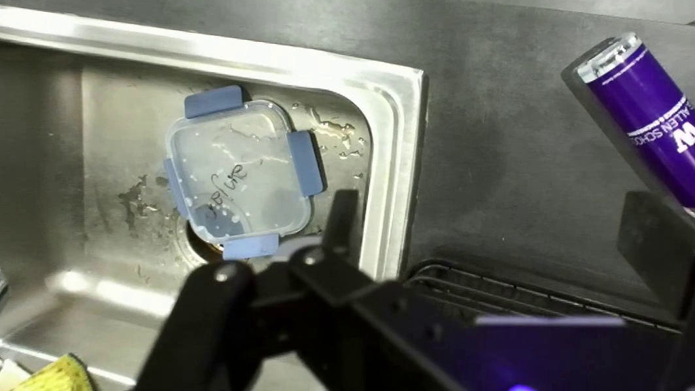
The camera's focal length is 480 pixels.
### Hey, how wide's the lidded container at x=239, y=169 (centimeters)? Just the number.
20.4

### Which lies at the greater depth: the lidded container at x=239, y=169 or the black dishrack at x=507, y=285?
lidded container

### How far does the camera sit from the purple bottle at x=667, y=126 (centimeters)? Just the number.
34.0

